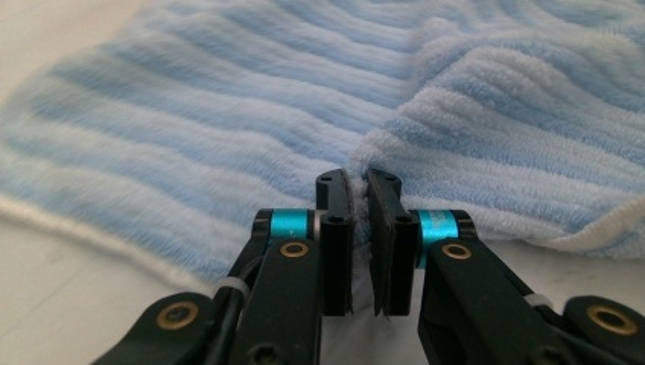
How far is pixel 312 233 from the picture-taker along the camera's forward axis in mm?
82

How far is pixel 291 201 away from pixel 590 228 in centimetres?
8.6

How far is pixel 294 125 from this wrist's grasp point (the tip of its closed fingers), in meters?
0.038

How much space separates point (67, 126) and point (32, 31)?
94mm

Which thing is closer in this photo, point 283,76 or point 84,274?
point 84,274

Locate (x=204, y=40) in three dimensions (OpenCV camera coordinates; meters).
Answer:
(-0.059, -0.071, 0.163)

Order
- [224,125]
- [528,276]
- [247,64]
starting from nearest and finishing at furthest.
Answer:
[528,276], [224,125], [247,64]

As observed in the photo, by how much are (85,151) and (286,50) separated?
0.099 m

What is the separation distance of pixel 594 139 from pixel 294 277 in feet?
0.372

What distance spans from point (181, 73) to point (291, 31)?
0.057 meters

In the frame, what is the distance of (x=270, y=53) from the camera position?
0.519ft

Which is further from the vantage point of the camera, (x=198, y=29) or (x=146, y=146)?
(x=198, y=29)

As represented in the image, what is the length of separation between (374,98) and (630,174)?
8.7 centimetres

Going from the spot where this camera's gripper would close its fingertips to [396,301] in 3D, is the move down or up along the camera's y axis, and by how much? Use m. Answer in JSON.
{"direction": "down", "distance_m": 0.021}

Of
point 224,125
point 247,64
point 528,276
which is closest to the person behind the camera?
point 528,276

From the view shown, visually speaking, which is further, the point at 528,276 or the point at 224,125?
the point at 224,125

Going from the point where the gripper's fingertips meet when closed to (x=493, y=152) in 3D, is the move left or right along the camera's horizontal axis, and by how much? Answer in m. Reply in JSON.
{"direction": "right", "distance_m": 0.049}

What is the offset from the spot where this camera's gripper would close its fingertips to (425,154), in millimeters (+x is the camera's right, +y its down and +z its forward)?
(25, -17, -2)

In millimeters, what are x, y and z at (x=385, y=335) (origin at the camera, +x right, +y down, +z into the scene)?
(18, 44, 94)

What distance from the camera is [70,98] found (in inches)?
5.75

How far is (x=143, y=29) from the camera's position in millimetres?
184

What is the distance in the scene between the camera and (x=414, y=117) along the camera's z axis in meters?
0.108

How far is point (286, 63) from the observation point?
154 millimetres

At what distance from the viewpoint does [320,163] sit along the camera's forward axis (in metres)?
0.112

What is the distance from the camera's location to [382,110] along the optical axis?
5.11 inches

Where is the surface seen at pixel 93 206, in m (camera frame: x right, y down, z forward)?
(-0.088, 0.009, 0.125)

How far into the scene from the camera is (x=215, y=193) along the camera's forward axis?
108mm
